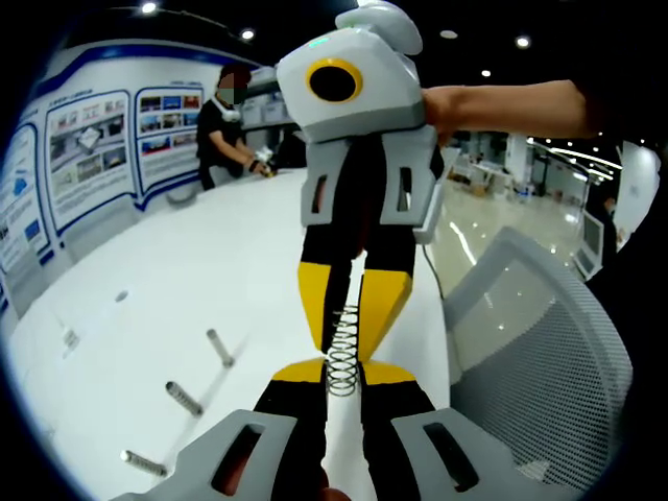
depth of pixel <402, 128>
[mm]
107 mm
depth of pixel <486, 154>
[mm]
4734 mm
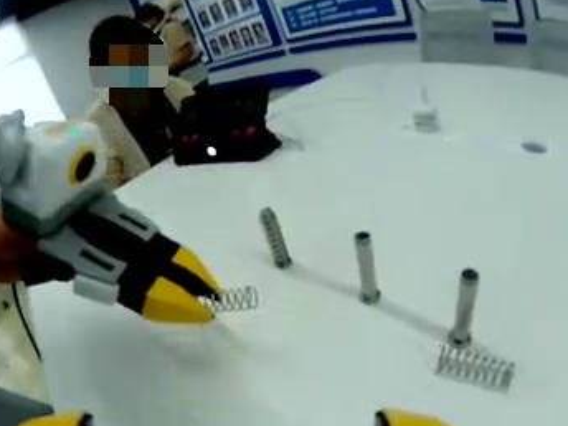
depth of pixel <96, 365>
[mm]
259 mm
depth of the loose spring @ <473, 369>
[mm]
177 mm
